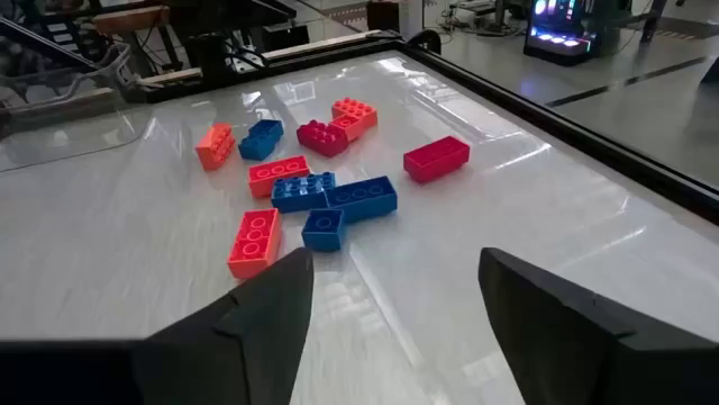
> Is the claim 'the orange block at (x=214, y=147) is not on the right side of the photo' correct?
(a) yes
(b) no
a
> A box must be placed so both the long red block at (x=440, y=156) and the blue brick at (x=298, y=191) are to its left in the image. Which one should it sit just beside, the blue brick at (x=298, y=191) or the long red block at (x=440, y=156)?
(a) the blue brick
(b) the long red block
b
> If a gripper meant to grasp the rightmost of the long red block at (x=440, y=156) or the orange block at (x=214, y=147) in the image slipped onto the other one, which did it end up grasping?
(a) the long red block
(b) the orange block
b
